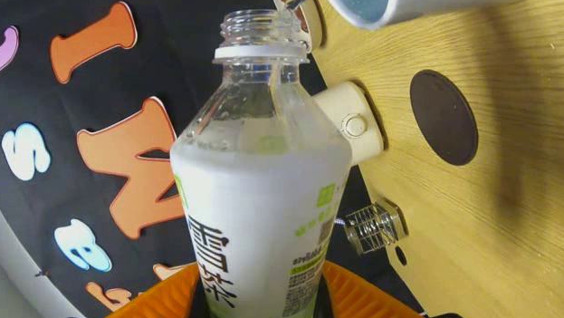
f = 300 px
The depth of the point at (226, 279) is 9.5 centimetres.
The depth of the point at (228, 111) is 8.6 centimetres.
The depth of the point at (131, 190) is 71.6 centimetres.
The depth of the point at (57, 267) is 83.7 centimetres.
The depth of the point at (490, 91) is 17.9 centimetres.
